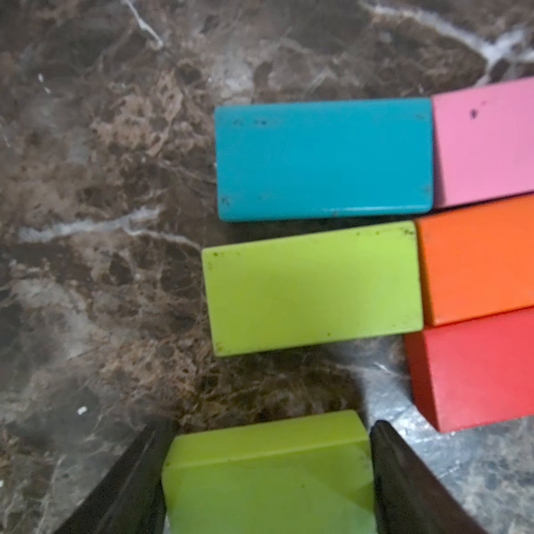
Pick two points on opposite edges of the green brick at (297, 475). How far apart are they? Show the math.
Real size ~ 5.8 cm
Edge pixels: (162, 482), (372, 472)
Size in pixels = sqrt((372 - 162)**2 + (482 - 472)**2) = 210 px
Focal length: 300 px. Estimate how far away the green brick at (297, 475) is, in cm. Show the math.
Distance = focal length * real size / size in pixels = 300 * 5.8 / 210 = 8.3 cm
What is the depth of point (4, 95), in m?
0.097
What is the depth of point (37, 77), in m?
0.096
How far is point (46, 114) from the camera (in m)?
0.097
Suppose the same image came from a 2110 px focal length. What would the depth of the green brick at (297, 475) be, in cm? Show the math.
Distance = focal length * real size / size in pixels = 2110 * 5.8 / 210 = 58.3 cm
